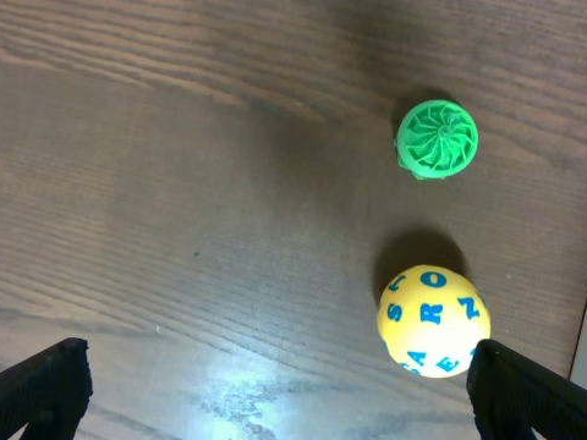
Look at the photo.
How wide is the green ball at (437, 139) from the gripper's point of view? about 5 centimetres
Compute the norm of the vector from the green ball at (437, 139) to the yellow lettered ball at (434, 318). about 11 centimetres
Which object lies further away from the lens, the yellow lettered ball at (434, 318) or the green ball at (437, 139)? the green ball
